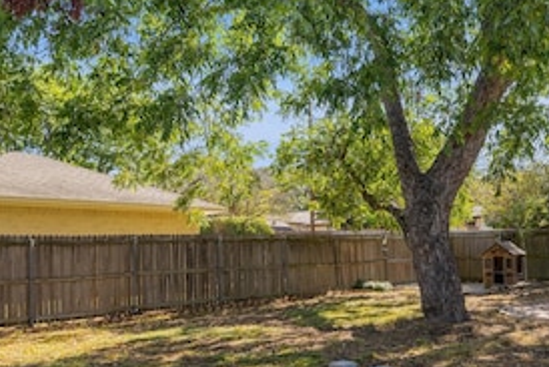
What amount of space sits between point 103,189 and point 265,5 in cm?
943

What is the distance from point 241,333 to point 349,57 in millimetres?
4652

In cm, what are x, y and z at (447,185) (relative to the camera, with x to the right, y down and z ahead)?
(247, 1, 914)

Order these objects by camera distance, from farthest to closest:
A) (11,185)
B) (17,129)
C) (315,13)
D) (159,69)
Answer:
(11,185) → (17,129) → (159,69) → (315,13)

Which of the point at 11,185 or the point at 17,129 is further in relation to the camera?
the point at 11,185

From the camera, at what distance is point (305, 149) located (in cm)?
1357

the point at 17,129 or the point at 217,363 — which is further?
the point at 17,129

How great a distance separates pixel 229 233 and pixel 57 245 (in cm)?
372

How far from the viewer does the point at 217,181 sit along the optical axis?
14694 mm

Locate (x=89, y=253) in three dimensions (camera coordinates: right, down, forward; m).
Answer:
(-3.18, 1.31, 12.45)

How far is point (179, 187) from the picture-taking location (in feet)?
50.2

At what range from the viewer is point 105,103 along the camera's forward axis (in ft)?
33.0

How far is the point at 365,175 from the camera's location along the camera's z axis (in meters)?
13.3

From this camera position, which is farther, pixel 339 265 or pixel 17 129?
pixel 339 265

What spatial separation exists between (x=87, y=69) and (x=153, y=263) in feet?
12.7

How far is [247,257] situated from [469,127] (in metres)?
7.19

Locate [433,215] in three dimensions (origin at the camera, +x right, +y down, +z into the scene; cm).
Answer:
(228, 45, 918)

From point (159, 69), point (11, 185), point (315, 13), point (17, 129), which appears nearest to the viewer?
point (315, 13)

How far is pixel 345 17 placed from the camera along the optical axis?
7.15m

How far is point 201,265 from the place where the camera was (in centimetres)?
1370

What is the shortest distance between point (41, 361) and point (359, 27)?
5361 mm

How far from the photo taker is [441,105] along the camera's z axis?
1011 cm

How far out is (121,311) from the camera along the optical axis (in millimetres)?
12680
